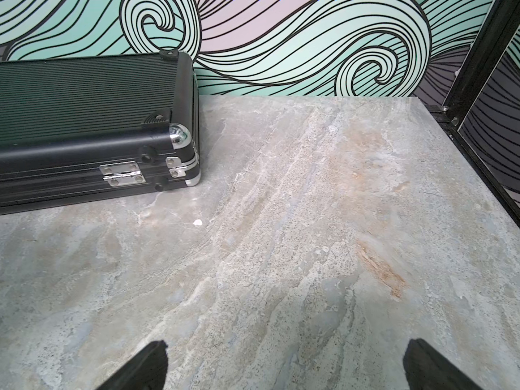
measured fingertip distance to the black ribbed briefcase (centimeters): 27.5
